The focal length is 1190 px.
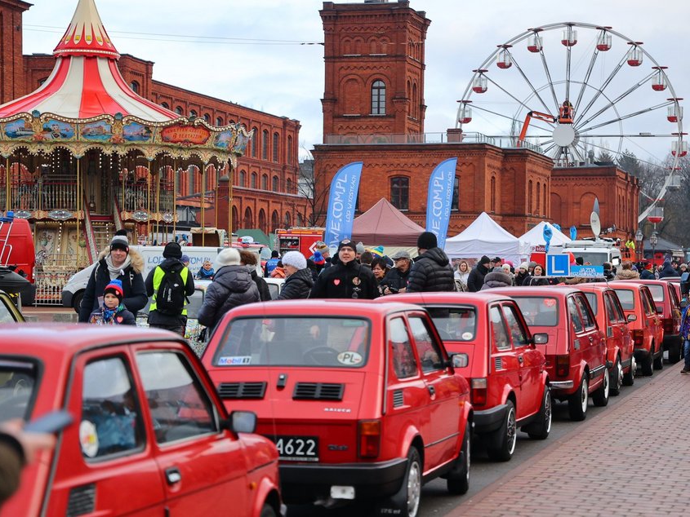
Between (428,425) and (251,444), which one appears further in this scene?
(428,425)

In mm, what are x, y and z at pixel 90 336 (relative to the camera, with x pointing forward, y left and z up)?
(4665, 1000, -306)

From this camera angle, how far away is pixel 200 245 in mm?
38532

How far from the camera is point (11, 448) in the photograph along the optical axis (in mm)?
3052

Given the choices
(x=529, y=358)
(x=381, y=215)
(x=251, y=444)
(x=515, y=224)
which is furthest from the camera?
(x=515, y=224)

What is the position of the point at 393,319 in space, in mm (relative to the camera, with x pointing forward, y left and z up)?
(8207, -339, -421)

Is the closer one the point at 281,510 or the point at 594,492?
the point at 281,510

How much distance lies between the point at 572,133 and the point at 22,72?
33.1 m

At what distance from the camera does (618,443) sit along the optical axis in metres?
11.7

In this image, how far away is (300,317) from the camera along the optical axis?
8200 mm

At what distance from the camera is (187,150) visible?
115 ft

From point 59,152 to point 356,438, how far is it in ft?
98.7

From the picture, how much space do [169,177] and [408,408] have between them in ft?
227

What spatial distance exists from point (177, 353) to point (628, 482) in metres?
5.37

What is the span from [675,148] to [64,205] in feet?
155

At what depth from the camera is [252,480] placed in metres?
5.79

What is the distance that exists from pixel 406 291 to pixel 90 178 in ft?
75.5

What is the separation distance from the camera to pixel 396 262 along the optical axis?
17.2 meters

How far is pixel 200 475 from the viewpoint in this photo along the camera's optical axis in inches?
205

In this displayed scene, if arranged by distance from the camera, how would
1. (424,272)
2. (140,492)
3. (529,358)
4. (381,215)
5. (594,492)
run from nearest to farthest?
(140,492) < (594,492) < (529,358) < (424,272) < (381,215)

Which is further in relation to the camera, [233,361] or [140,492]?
[233,361]

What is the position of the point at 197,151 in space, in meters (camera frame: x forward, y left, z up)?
(35.21, 4.38, 3.18)
